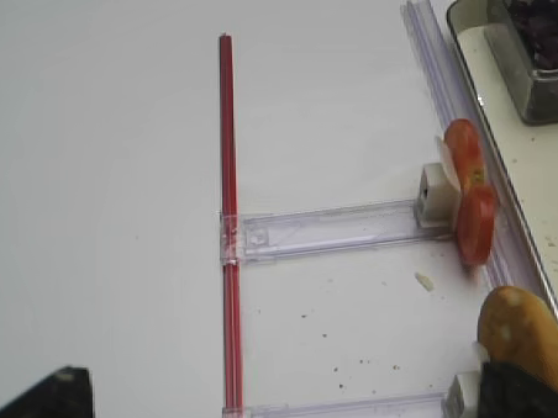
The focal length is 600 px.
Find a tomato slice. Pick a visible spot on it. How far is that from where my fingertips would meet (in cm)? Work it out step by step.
Where the fingertips would meet: at (286, 407), depth ≈ 12.1 cm
Tomato slice: at (479, 202), depth ≈ 33.7 cm
Ahead = object depth - fingertip depth = 33.7 - 12.1 = 21.6 cm
Right of the fingertips ≈ 10.9 cm
Down from the fingertips ≈ -6.4 cm
Straight-line distance = √(ahead² + right² + down²) = √(21.6² + 10.9² + (-6.4)²) = 25.0 cm
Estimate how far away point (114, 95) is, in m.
0.505
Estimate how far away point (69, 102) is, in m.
0.506
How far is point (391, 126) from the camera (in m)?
0.452
